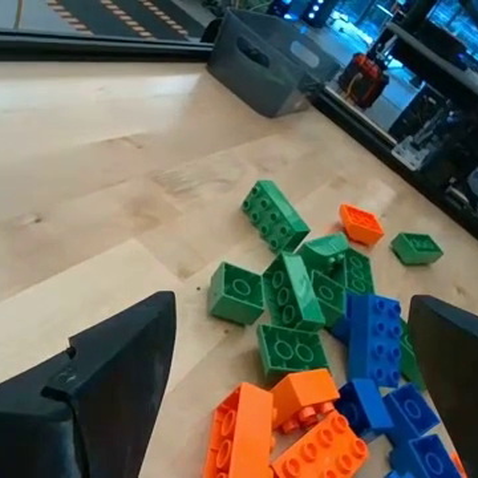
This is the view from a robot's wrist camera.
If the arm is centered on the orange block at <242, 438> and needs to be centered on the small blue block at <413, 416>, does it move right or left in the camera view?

Right

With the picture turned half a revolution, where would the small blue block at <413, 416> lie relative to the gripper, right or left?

Left

